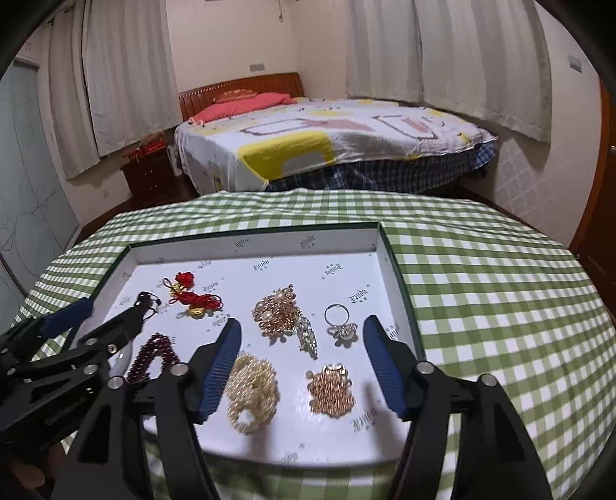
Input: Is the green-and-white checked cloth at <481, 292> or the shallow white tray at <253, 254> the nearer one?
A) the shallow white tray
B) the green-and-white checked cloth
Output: B)
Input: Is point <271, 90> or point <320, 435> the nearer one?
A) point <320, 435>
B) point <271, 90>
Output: A)
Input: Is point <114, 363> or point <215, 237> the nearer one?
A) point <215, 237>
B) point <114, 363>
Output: B)
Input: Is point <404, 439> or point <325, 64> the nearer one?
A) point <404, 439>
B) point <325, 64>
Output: A)
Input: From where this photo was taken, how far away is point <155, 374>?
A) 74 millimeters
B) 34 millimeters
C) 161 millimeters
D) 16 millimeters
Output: C)
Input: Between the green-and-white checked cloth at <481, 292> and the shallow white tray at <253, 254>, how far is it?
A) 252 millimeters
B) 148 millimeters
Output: A)
